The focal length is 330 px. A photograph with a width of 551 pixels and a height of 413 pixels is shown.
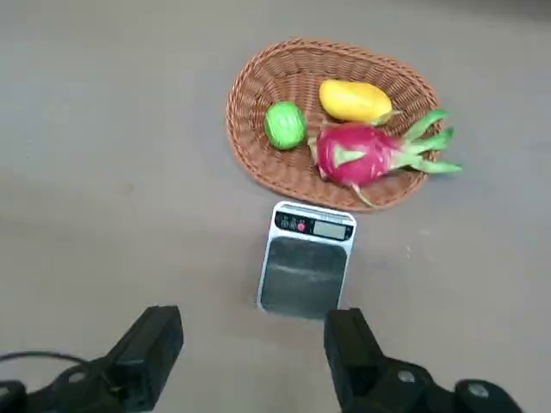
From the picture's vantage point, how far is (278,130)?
0.522m

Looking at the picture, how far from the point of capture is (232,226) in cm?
61.3

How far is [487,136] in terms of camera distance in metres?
0.578

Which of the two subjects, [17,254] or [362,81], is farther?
[17,254]

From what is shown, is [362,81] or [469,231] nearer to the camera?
[362,81]

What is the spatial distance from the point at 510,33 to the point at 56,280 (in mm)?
932

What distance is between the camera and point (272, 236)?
593 millimetres

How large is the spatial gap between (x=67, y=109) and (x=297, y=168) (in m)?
0.433

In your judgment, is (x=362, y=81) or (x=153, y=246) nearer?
(x=362, y=81)

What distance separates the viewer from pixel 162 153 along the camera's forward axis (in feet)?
1.986

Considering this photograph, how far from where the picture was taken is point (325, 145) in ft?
1.628

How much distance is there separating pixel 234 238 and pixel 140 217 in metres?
0.180

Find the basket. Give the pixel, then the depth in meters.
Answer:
[259, 158], 0.570 meters

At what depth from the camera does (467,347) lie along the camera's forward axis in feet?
2.039

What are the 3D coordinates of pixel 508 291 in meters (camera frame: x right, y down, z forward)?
(0.424, 0.150, 0.607)

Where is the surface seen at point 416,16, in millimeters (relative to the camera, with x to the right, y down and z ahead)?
(236, -330, 563)

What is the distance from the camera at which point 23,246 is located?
633mm

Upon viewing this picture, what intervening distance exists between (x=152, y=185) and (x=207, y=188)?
103mm
